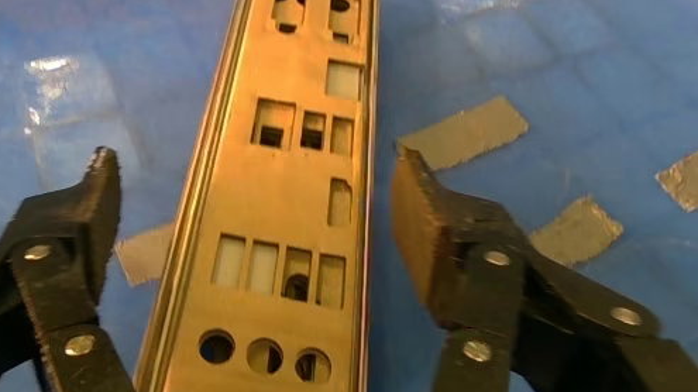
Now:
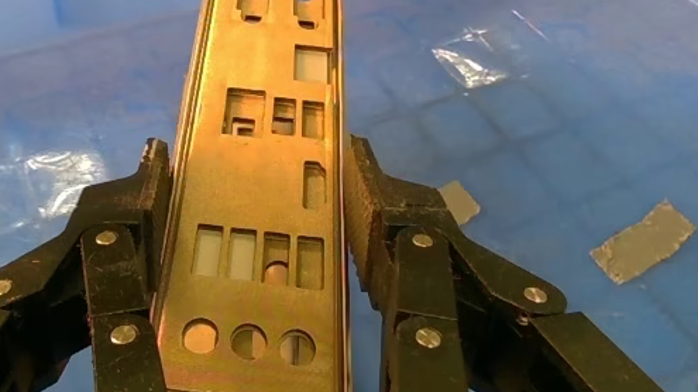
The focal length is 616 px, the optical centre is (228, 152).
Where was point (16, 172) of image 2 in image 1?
[8, 78]
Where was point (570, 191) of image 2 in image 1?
[632, 110]
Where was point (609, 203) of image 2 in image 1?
[678, 125]
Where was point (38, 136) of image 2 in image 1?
[34, 41]
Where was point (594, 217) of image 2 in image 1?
[660, 139]
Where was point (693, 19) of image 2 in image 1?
out of view
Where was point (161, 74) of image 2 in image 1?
out of view
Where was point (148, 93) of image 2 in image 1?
out of view
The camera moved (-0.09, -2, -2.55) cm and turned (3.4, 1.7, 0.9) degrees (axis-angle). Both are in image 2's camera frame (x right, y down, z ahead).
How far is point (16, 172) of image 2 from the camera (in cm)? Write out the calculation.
Same point in image 1: (8, 78)
Lens distortion: small
With the camera's turn undone = (8, 78) rotated by (-3.4, -1.7, -0.9) degrees = (-12, 118)
Shift in y = 118 - 172 = -54 px
Pixels from centre = 118 - 152 = -34 px
Depth = (focal length · move down - pixels from centre · move ahead) / shift = (616 · (-2) - (-34) · (-2.55)) / (-54) = (-1232 - 86.7) / (-54) = -1318.7 / (-54) = 24.4 cm
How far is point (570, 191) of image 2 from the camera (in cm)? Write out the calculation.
Same point in image 1: (632, 110)
Lens distortion: small
With the camera's turn undone = (632, 110) rotated by (-3.4, -1.7, -0.9) degrees = (605, 141)
Shift in y = 141 - 191 = -50 px
Pixels from centre = 141 - 152 = -11 px
Depth = (focal length · move down - pixels from centre · move ahead) / shift = (616 · (-2) - (-11) · (-2.55)) / (-50) = (-1232 - 28.05) / (-50) = -1260.05 / (-50) = 25.2 cm
